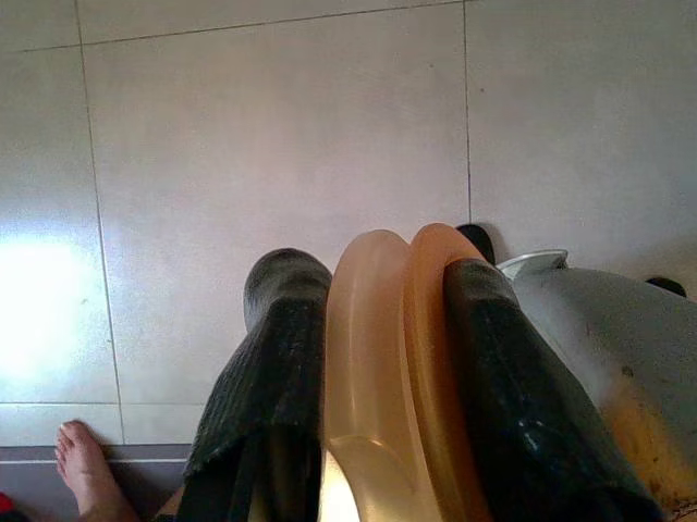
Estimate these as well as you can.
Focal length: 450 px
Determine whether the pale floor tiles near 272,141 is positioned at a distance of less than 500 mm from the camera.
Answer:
No
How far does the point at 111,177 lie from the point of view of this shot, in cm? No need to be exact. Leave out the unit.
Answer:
73
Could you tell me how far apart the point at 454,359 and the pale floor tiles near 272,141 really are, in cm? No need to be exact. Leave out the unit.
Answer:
65
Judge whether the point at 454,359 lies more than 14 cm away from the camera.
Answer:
No
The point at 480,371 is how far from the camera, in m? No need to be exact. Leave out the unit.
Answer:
0.06
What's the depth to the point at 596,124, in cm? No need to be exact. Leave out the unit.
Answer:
61
